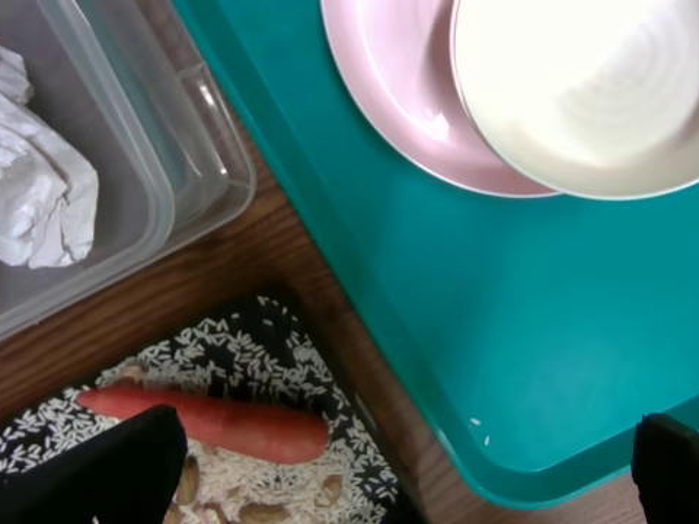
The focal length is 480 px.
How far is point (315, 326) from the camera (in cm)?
26.4
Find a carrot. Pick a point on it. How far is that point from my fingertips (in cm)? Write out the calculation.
Where the fingertips would meet: at (405, 430), depth: about 9.5 cm
Carrot: at (274, 434), depth: about 24.7 cm
Ahead = object depth - fingertip depth = 24.7 - 9.5 = 15.2 cm
Right of the fingertips: about -7.0 cm
Down from the fingertips: about 5.6 cm
Distance = sqrt(ahead^2 + right^2 + down^2) = sqrt(15.2^2 + (-7.0)^2 + 5.6^2) = 17.6 cm
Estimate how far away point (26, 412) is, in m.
0.265
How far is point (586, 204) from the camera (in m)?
0.250
